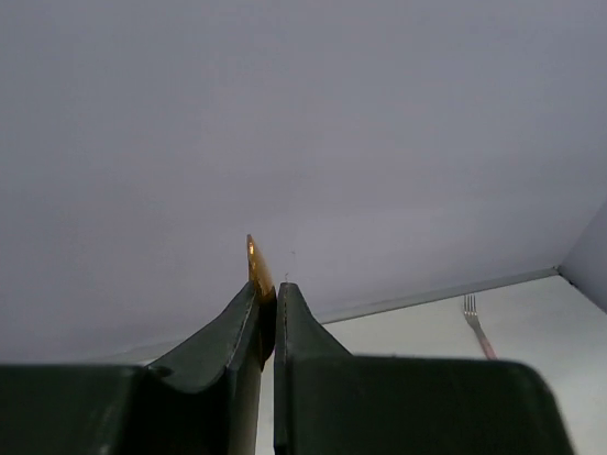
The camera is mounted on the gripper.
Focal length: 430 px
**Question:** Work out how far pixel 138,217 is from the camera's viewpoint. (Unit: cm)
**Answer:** It's about 50.0 centimeters away.

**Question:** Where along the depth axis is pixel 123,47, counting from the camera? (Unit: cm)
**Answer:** Depth: 38.8 centimeters.

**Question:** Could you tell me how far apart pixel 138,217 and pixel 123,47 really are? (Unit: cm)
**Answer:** approx 19.1 centimeters

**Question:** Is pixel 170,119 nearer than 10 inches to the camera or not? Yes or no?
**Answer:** no

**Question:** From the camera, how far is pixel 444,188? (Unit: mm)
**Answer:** About 694 millimeters from the camera.

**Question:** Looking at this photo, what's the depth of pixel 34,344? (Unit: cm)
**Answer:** 54.9 centimeters from the camera.

